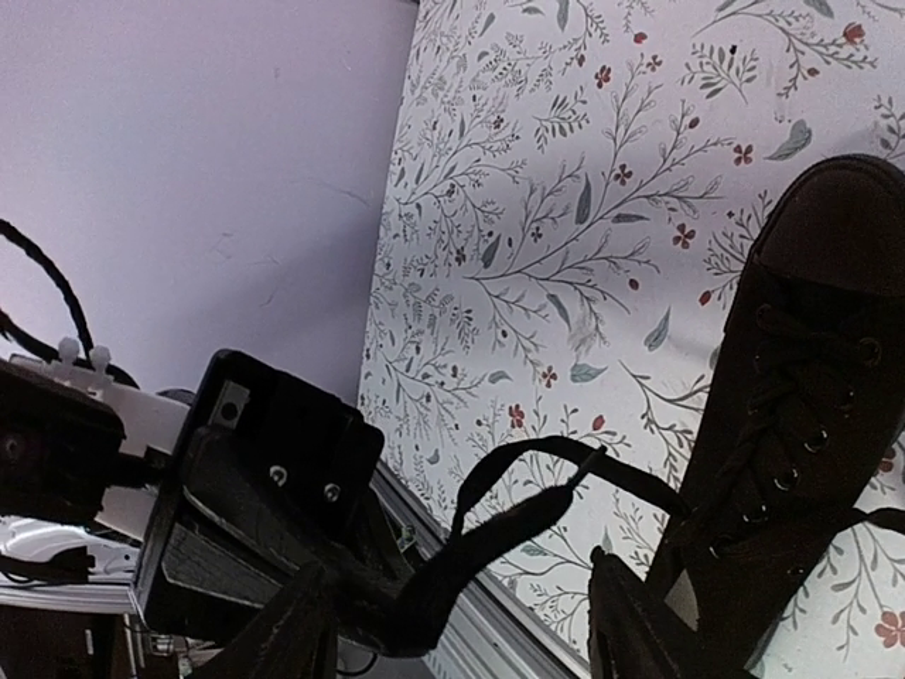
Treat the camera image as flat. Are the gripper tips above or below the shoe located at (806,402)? In the camera image, the gripper tips are below the shoe located at (806,402).
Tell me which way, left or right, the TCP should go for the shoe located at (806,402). From what I can see, right.
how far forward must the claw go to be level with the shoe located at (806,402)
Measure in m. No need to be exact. Still 0.04m.
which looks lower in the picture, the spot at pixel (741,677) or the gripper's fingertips In the picture, the spot at pixel (741,677) appears lower than the gripper's fingertips.
